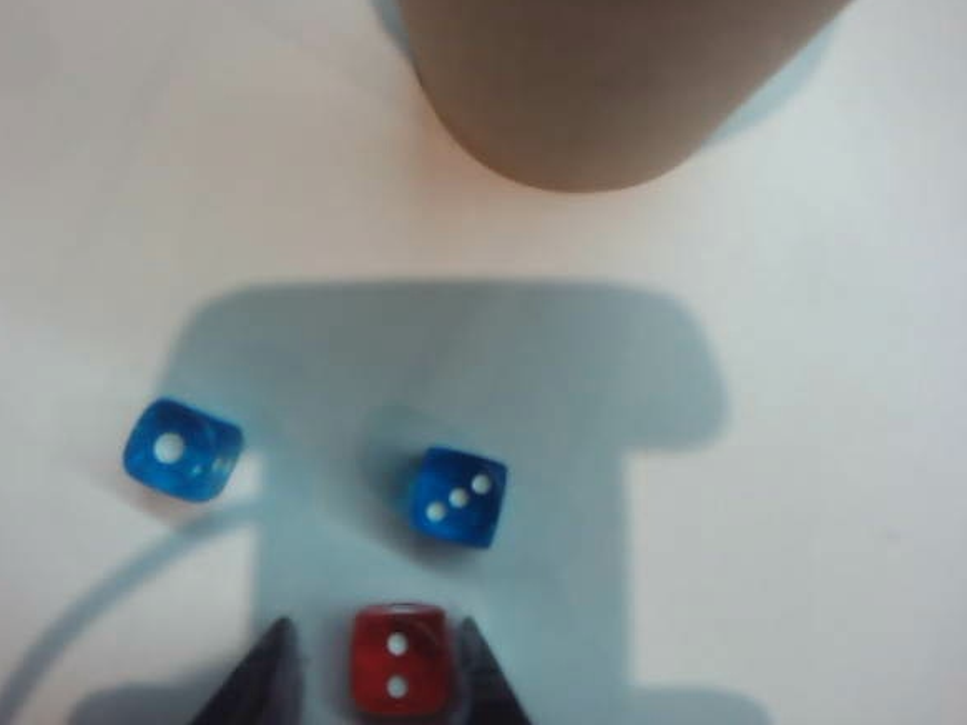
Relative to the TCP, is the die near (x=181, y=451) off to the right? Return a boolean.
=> False
